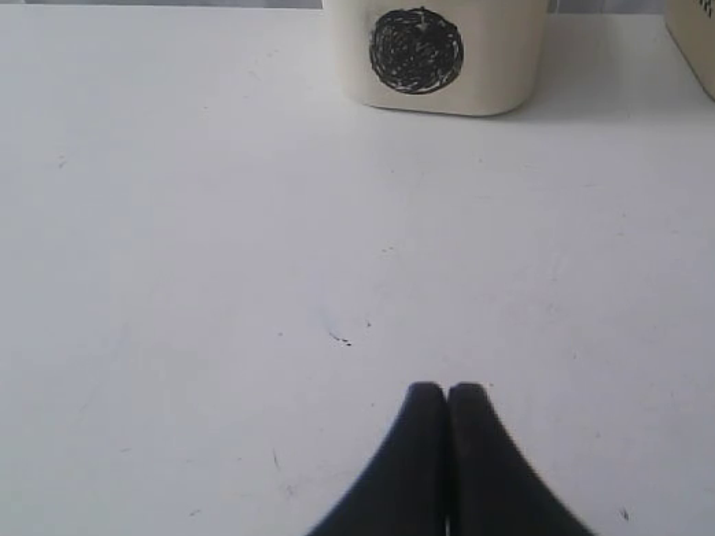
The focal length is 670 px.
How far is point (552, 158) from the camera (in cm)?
46.7
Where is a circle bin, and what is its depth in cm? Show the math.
Position in the image: (437, 32)
Opposite edges: (331, 34), (542, 34)
Size in pixels = 542 - 331 = 211 px
Physical size ~ 14.9 cm
Distance from the camera = focal length * physical size / size in pixels = 670 * 14.9 / 211 = 47.3 cm
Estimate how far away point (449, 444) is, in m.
0.093
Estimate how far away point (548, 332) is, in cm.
33.5
